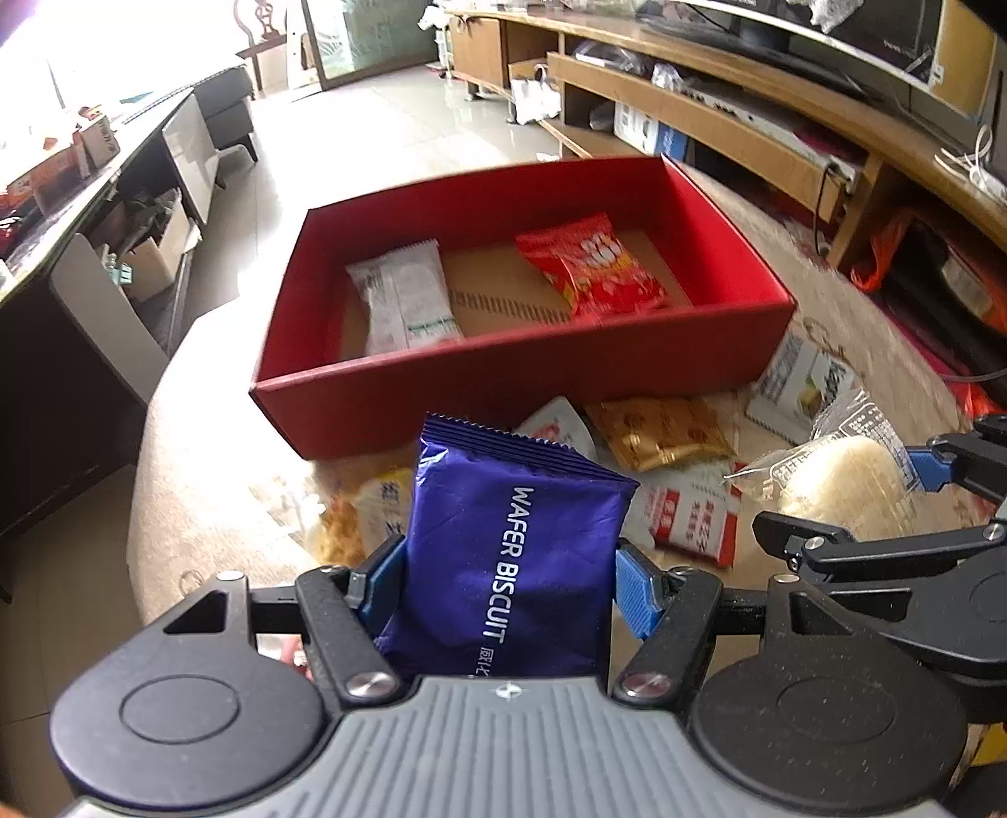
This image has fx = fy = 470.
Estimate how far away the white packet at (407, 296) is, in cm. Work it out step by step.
True size: about 5.3 cm
Edges: (366, 305), (448, 289)
Size in the image = sqrt((448 - 366)^2 + (305 - 289)^2) = 84 px
Distance from the camera = focal length * true size / size in the image = 470 * 5.3 / 84 = 29.7 cm
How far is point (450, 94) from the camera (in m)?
1.452
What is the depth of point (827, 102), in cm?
34.2
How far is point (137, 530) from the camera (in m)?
0.236
